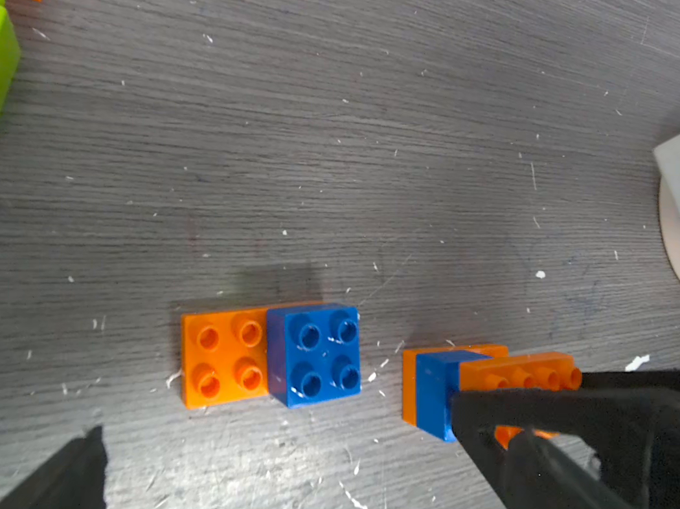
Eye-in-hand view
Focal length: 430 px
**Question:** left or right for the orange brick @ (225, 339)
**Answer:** left

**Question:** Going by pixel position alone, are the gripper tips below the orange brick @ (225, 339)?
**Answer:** yes

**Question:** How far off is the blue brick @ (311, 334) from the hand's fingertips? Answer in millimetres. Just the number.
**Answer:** 66

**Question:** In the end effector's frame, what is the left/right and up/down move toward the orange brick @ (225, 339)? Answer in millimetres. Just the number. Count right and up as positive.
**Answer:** -27, -25

